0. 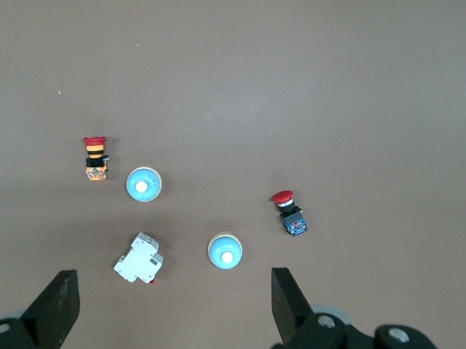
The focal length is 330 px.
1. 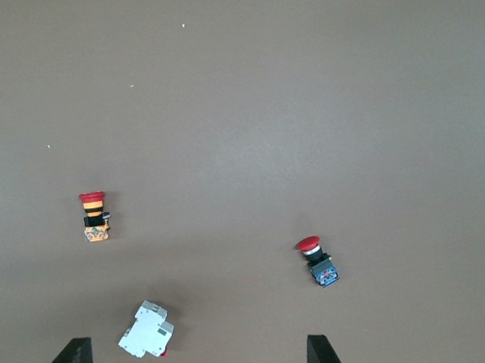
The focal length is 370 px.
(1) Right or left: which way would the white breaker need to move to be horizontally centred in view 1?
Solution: right
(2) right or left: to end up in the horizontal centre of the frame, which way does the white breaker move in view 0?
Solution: right
